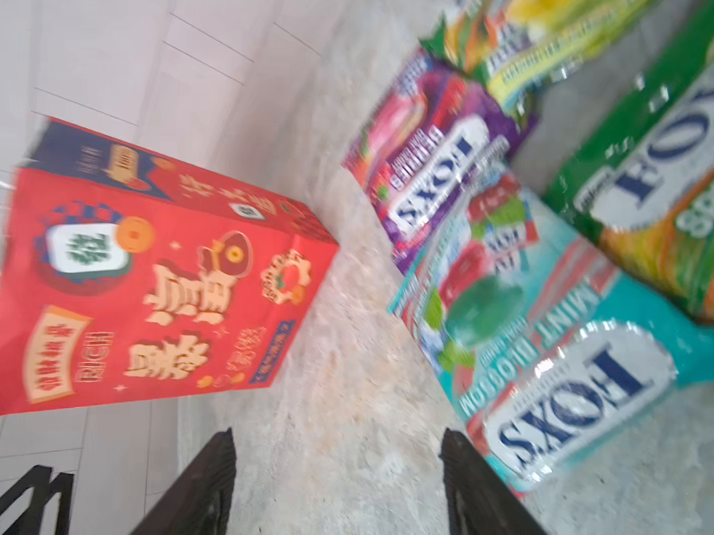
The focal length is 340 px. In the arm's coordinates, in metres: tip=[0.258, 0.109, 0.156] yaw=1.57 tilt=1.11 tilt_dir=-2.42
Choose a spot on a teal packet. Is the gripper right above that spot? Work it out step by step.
Teal packet: pixel (549, 366)
Spot straight below the gripper: (523, 408)
Offset right in the picture: about 0.014 m
Offset up in the picture: about 0.018 m
Picture right, in the arm's axes = (cos(yaw), sin(yaw)) = (cos(1.57), sin(1.57)) = (0.001, 1.000)
Picture up, in the arm's axes = (-sin(yaw), cos(yaw)) = (-1.000, 0.001)
Move = offset right * picture right + offset up * picture up = 0.014 * (0.001, 1.000) + 0.018 * (-1.000, 0.001) = (-0.018, 0.014) m
Goal = tip + move = (0.258, 0.109) + (-0.018, 0.014) = (0.240, 0.123) m
Length of the move = sqrt((-0.018)^2 + 0.014^2) = 0.023 m
Lined up (within 0.02 m)? 0.023 >= 0.02, so no
